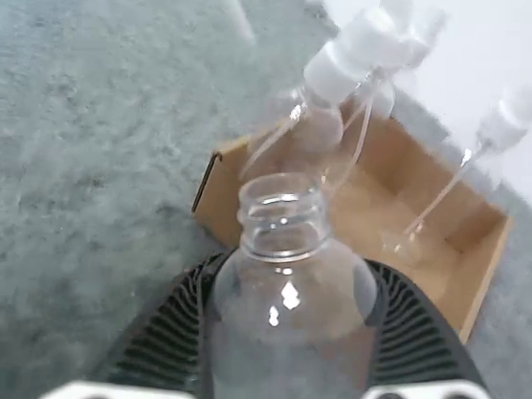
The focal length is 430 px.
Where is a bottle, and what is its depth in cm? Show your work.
Location: (294, 304)
Edge pixels: (212, 289), (377, 289)
Size in pixels = 377 - 212 = 165 px
True size ~ 4.1 cm
Depth = focal length * true size / size in pixels = 430 * 4.1 / 165 = 10.7 cm
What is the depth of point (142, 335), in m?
0.086
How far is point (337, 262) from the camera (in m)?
0.107
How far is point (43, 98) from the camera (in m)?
0.273
